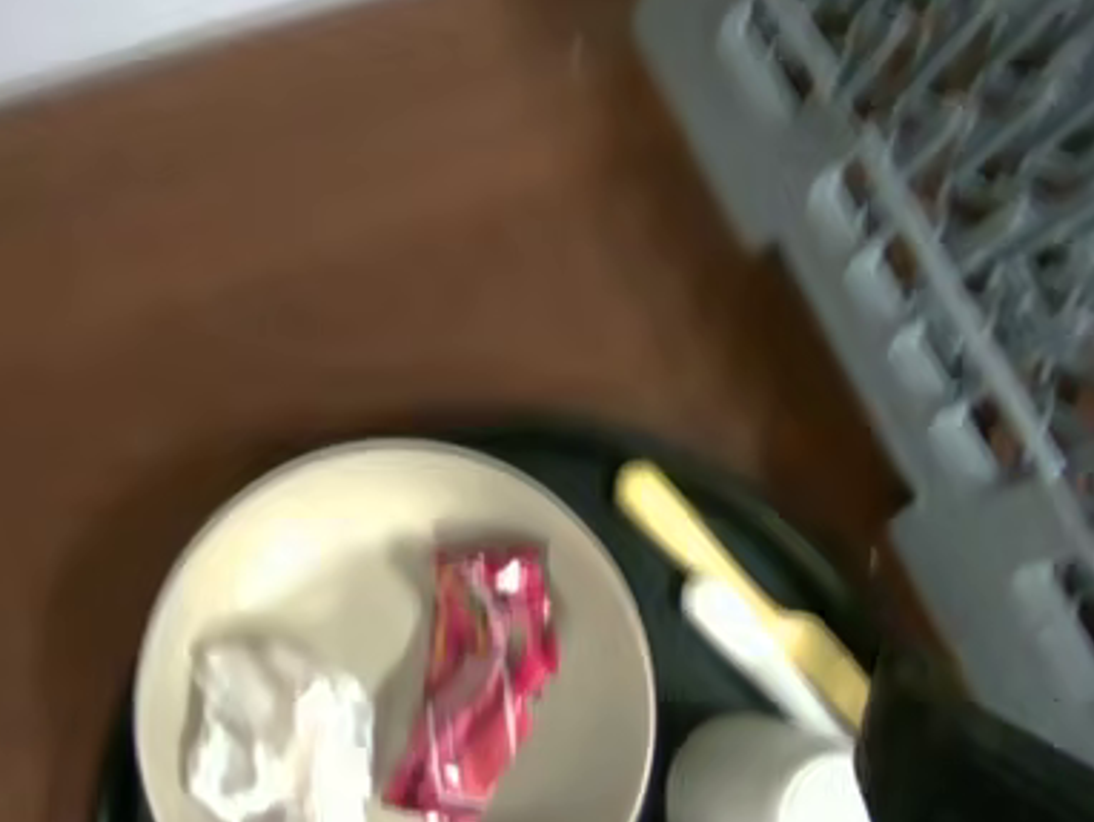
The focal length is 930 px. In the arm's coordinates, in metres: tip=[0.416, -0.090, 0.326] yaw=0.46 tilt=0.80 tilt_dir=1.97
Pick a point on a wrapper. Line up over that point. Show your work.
Wrapper: at (491, 668)
Going straight down, the gripper lands at: (367, 727)
Offset right in the image ≈ 0.051 m
Offset up in the image ≈ 0.023 m
Image right, in the arm's axes = (cos(yaw), sin(yaw)) = (cos(0.46), sin(0.46)) = (0.896, 0.444)
Image up, in the arm's axes = (-sin(yaw), cos(yaw)) = (-0.444, 0.896)
Move = offset right × image right + offset up × image up = 0.051 × (0.896, 0.444) + 0.023 × (-0.444, 0.896) = (0.035, 0.043) m
New position = tip + move = (0.416, -0.090) + (0.035, 0.043) = (0.451, -0.047) m
Distance to move = √(0.035² + 0.043²) = 0.055 m
Lined up already (within 0.02 m)? 0.055 ≥ 0.02, so no
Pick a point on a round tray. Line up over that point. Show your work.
Round tray: at (568, 451)
Going straight down, the gripper lands at: (367, 727)
Offset right in the image ≈ 0.094 m
Offset up in the image ≈ 0.125 m
Image right, in the arm's axes = (cos(yaw), sin(yaw)) = (cos(0.46), sin(0.46)) = (0.896, 0.444)
Image up, in the arm's axes = (-sin(yaw), cos(yaw)) = (-0.444, 0.896)
Move = offset right × image right + offset up × image up = 0.094 × (0.896, 0.444) + 0.125 × (-0.444, 0.896) = (0.029, 0.154) m
New position = tip + move = (0.416, -0.090) + (0.029, 0.154) = (0.445, 0.064) m
Distance to move = √(0.029² + 0.154²) = 0.157 m
Lined up already (within 0.02 m)? 0.157 ≥ 0.02, so no
